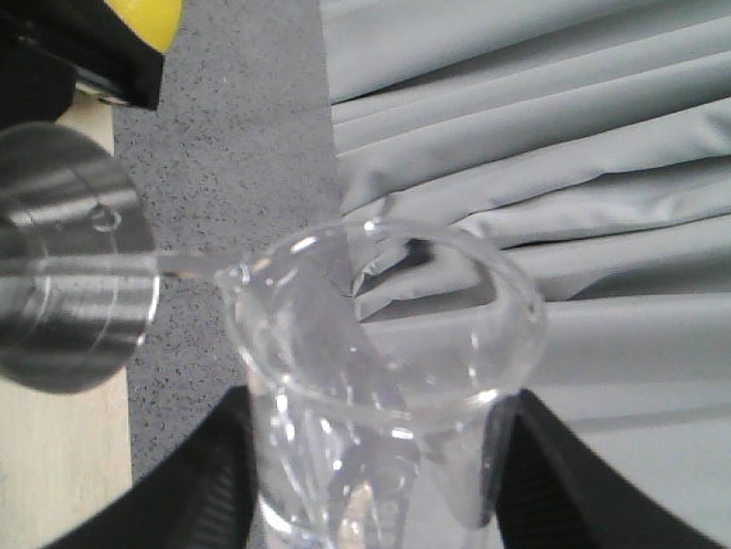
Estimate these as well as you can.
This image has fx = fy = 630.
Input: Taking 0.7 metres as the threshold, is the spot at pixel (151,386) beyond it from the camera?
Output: no
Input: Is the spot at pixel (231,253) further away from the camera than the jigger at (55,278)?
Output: yes
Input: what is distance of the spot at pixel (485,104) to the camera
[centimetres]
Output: Estimated at 58.4 centimetres.
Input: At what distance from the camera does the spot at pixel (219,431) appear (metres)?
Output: Around 0.097 metres.
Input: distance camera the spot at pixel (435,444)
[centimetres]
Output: 7.9 centimetres.
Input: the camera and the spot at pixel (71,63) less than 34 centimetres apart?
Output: yes
